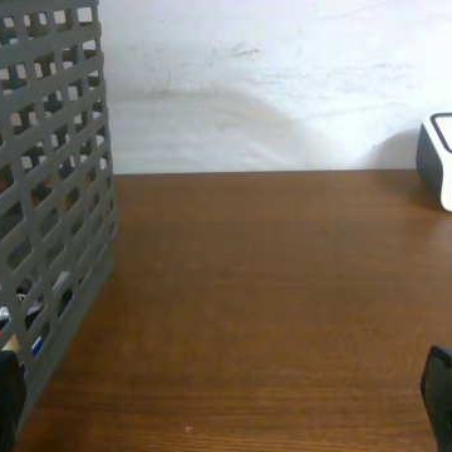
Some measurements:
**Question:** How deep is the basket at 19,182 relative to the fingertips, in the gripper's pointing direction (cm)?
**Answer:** 14.9 centimeters

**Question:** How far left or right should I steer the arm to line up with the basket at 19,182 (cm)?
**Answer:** Left 11.8 centimeters

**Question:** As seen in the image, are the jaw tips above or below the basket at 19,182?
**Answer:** Below

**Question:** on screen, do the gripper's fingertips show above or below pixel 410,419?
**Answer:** Above

